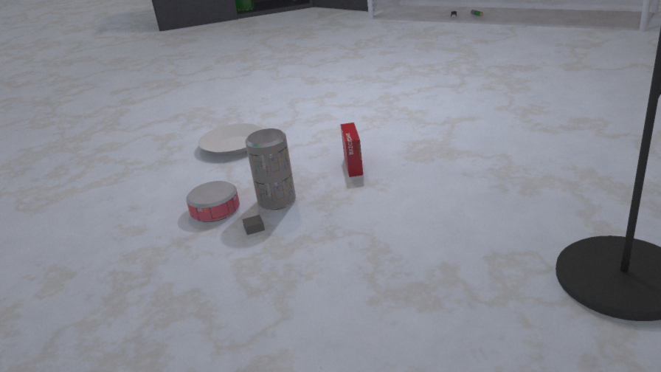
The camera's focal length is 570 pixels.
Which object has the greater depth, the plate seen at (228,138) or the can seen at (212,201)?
The plate.
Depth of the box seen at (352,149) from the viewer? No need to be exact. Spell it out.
Nine hundred ninety-six millimetres.
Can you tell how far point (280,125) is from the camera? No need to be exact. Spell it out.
One thousand two hundred sixty-nine millimetres.
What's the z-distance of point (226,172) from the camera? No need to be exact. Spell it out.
One thousand ninety-five millimetres.
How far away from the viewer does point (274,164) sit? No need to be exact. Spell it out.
Nine hundred nine millimetres.
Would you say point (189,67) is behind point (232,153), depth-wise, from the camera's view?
Yes.
